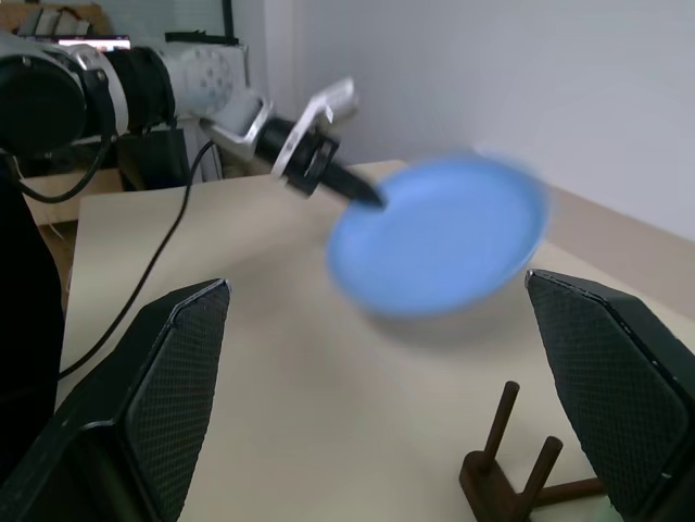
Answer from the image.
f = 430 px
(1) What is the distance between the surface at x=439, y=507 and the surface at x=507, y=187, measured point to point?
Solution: approximately 261mm
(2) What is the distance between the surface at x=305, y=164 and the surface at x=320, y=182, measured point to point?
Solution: approximately 23mm
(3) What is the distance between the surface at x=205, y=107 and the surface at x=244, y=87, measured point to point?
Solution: approximately 43mm
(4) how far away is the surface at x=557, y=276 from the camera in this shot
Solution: approximately 92mm
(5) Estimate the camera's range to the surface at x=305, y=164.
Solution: approximately 392mm
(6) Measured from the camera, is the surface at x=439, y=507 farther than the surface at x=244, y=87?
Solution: nope
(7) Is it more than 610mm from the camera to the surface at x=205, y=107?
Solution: nope
